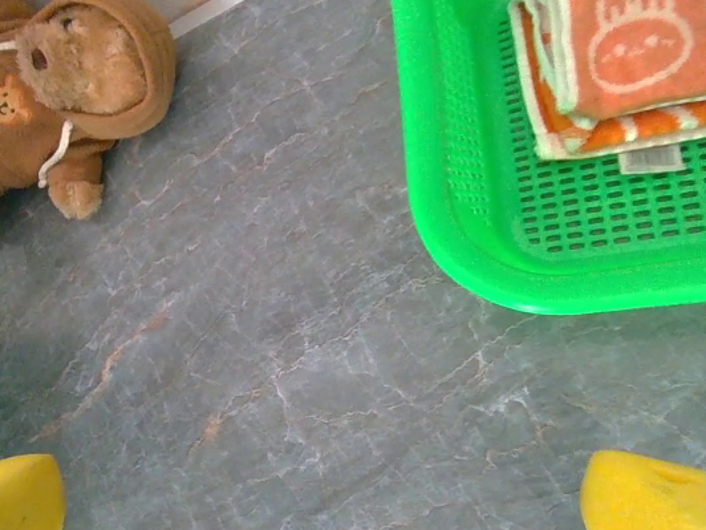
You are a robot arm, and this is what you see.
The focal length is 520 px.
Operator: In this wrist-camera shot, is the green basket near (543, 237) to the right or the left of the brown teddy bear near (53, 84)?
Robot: right
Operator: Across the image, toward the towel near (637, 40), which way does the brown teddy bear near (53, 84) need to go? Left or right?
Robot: right
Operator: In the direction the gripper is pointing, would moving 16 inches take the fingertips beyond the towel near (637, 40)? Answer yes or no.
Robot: yes
